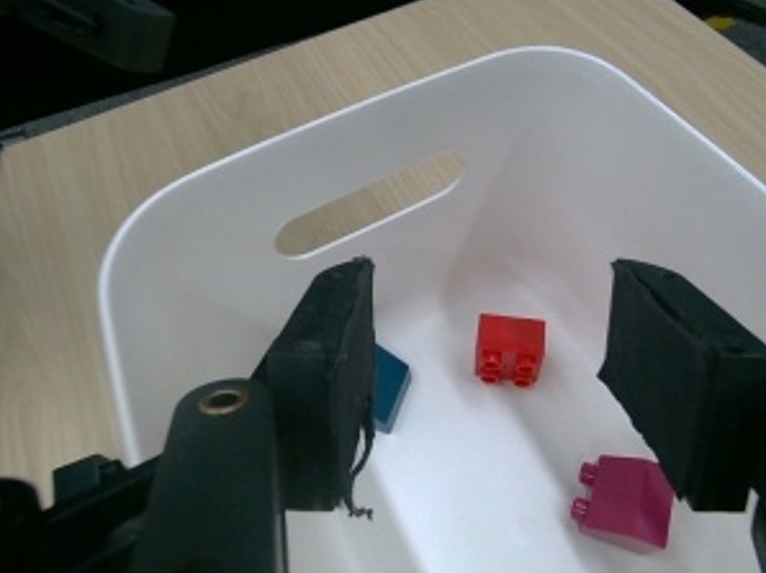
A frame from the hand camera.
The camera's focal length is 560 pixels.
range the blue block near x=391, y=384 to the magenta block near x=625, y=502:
11.4 centimetres
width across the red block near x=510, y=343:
3.2 centimetres
